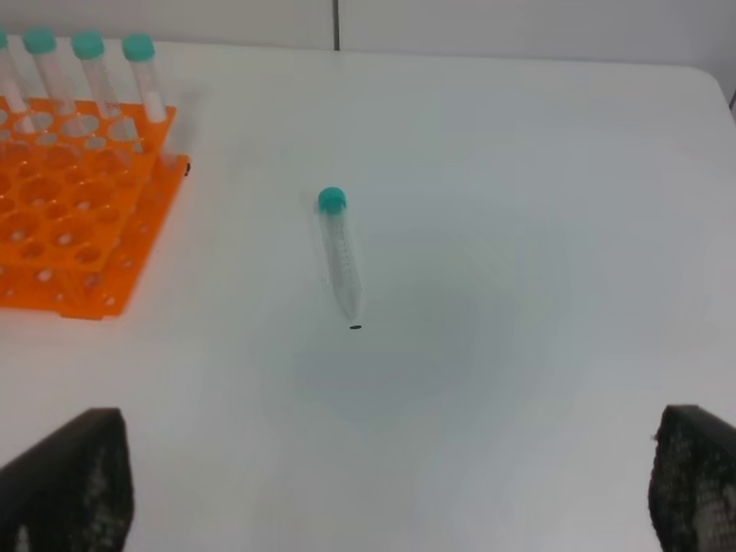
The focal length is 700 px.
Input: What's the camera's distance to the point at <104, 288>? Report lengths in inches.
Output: 18.9 inches
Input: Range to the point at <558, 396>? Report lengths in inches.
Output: 17.4 inches
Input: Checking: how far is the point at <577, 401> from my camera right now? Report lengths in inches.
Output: 17.3 inches
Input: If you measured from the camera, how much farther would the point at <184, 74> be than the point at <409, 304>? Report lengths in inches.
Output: 7.5 inches
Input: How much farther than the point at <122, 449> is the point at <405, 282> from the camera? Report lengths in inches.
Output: 15.2 inches
